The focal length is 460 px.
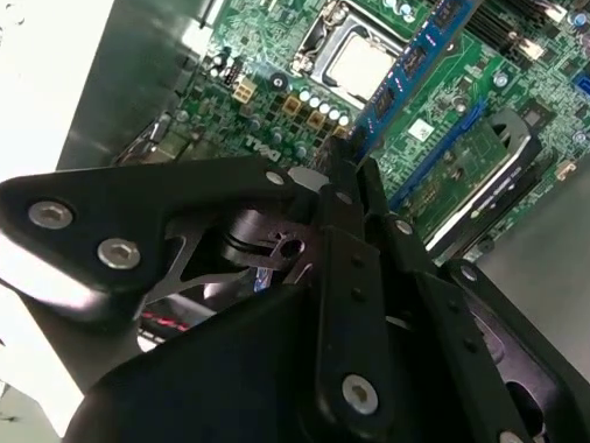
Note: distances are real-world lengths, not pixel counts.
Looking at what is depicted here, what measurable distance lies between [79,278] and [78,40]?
4.36 inches

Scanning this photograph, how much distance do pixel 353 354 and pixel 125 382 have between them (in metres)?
0.033

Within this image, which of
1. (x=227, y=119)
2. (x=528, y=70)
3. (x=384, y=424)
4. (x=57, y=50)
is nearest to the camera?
(x=384, y=424)

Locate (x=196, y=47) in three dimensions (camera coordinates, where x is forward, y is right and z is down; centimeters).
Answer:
(29.3, -6.3, -11.2)

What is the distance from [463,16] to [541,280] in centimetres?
20.7

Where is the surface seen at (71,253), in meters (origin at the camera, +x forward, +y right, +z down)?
(0.071, -0.034, 0.005)

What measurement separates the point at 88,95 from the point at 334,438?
150mm

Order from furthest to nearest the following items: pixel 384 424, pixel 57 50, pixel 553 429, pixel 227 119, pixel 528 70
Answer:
pixel 227 119 > pixel 528 70 > pixel 57 50 > pixel 553 429 > pixel 384 424

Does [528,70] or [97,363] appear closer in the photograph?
[97,363]

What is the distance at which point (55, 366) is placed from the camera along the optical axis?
71mm

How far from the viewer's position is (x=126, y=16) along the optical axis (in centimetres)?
15.7

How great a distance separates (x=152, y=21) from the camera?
18.7 centimetres

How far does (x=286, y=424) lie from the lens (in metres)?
0.065

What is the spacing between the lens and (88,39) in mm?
148

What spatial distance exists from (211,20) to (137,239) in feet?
0.771

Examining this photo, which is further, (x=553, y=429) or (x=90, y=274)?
(x=553, y=429)

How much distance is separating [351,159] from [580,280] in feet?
0.603

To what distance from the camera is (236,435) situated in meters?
0.061

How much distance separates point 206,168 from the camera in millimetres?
106

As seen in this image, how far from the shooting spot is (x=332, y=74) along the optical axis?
0.278 metres

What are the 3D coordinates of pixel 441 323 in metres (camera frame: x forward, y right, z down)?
(0.089, 0.028, 0.020)

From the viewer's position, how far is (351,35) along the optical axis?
0.871 ft

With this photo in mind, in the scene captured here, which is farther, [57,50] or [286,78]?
[286,78]
